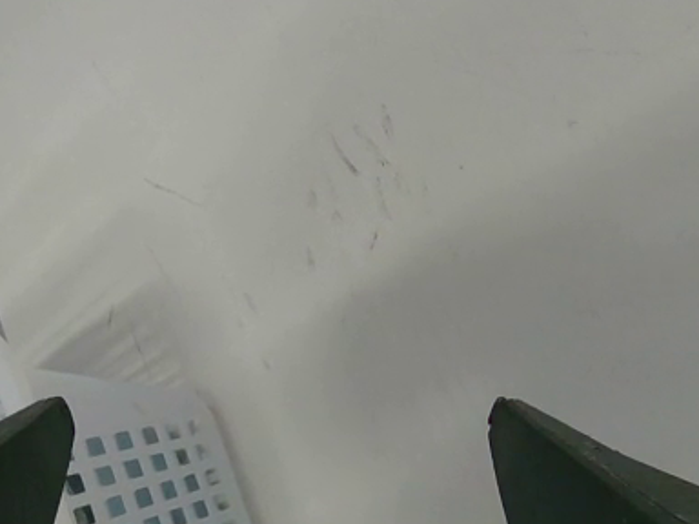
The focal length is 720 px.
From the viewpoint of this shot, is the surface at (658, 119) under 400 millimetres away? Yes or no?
Yes
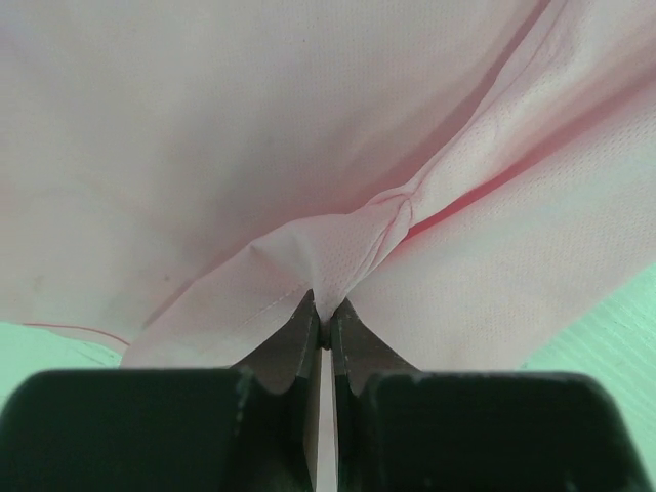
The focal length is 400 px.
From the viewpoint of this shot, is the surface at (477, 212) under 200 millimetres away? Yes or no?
Yes
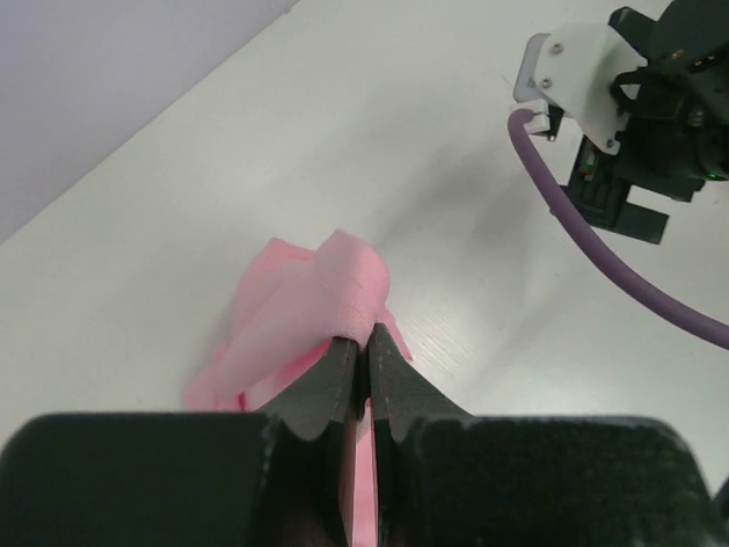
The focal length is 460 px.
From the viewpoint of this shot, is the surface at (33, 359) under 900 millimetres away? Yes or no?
Yes
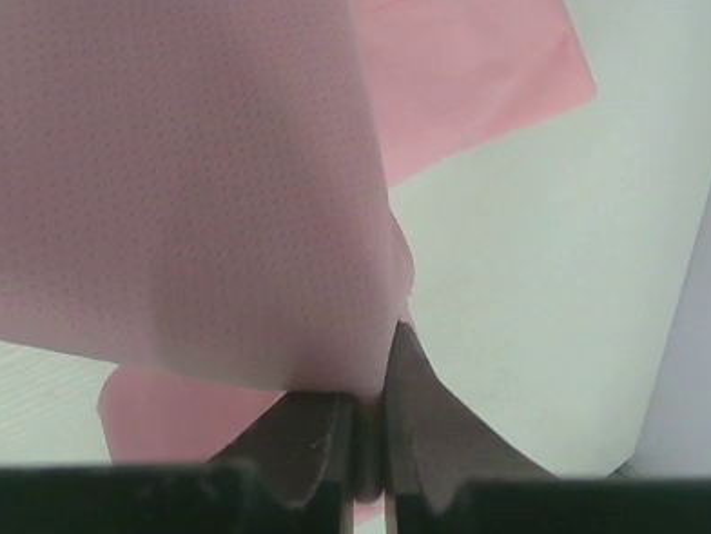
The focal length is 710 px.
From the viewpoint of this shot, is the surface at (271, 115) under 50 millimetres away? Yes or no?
No
